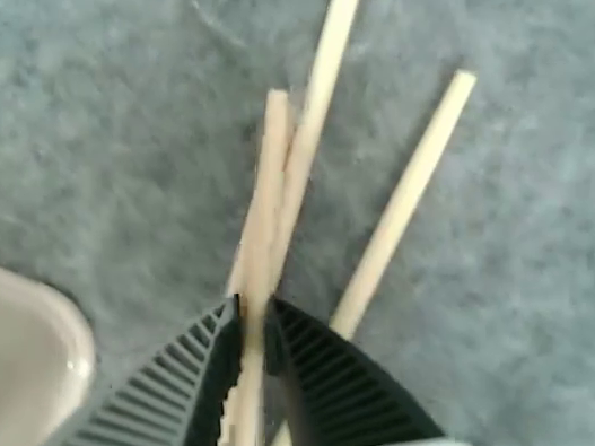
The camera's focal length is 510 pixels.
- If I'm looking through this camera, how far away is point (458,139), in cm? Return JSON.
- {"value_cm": 14.1}
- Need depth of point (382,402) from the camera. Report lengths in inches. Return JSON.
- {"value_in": 3.6}
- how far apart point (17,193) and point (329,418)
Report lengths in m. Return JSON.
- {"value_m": 0.121}
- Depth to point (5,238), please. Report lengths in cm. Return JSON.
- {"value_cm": 15.9}
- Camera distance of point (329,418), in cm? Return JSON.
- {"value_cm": 8.8}
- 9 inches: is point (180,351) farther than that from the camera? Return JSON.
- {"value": false}
